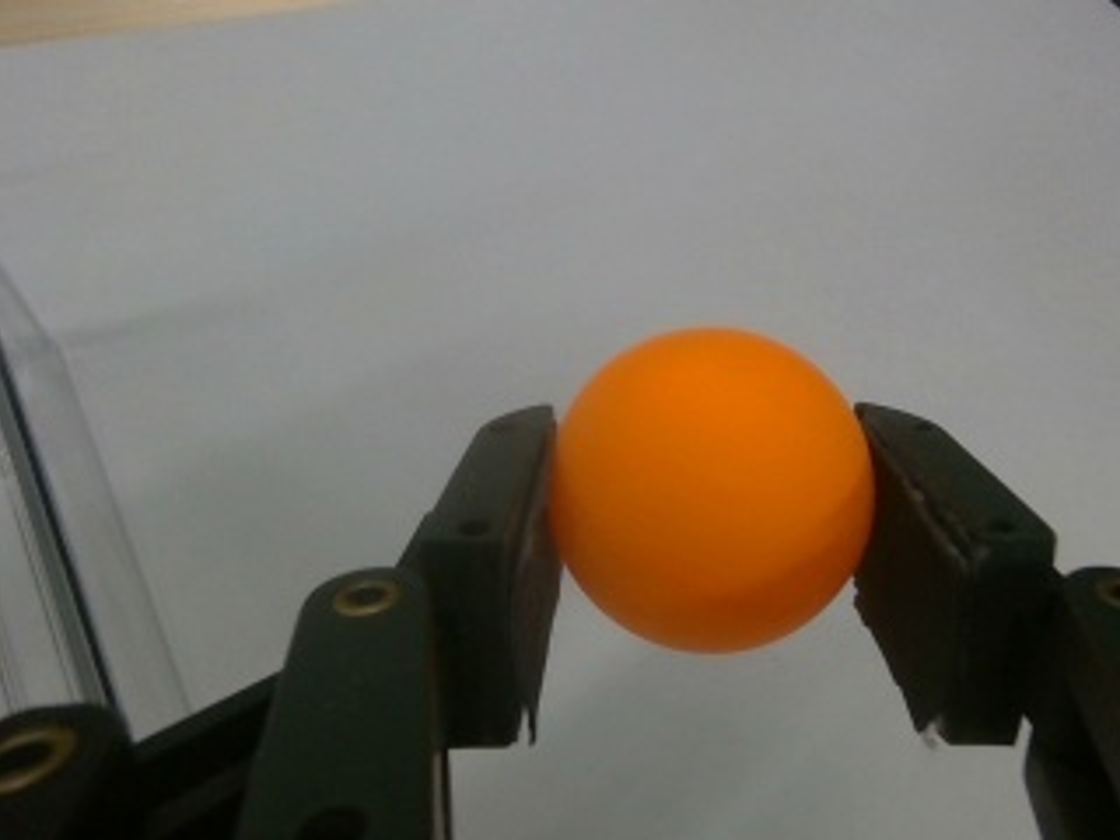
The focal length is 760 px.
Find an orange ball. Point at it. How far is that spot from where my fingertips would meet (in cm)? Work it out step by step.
Where the fingertips would meet: at (695, 471), depth: about 11.4 cm
Orange ball: at (715, 491), depth: about 7.3 cm
Ahead = object depth - fingertip depth = 7.3 - 11.4 = -4.1 cm
Right of the fingertips: about -0.1 cm
Down from the fingertips: about -0.1 cm
Distance = sqrt(ahead^2 + right^2 + down^2) = sqrt((-4.1)^2 + (-0.1)^2 + (-0.1)^2) = 4.1 cm
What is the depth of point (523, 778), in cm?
17.2
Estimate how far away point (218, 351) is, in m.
0.208
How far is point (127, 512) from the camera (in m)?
0.181
